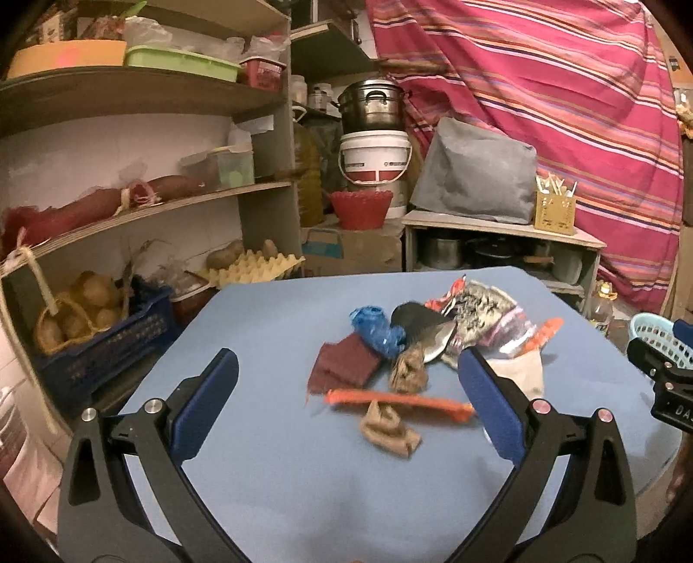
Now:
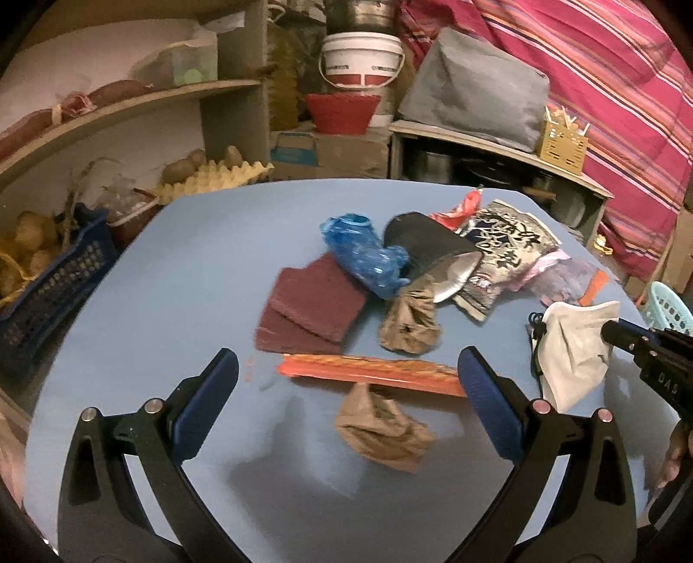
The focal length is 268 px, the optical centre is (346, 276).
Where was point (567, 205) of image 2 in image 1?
[565, 265]
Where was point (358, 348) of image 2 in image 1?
[374, 391]
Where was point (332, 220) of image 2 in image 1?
[357, 311]
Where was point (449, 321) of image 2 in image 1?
[436, 372]
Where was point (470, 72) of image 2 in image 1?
[466, 158]
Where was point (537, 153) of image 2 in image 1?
[533, 222]
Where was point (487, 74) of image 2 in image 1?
[481, 158]
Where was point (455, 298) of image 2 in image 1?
[441, 356]
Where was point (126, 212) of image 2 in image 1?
[184, 291]
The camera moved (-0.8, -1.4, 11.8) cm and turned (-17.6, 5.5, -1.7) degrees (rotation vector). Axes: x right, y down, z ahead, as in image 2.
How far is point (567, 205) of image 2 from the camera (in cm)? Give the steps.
In image 1: (565, 265)
Lens distortion: too large to triangulate
Estimated depth ≈ 66.7 cm
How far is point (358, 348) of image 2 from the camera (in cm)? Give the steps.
In image 1: (374, 391)
Lens distortion: too large to triangulate
Estimated depth ≈ 19.3 cm
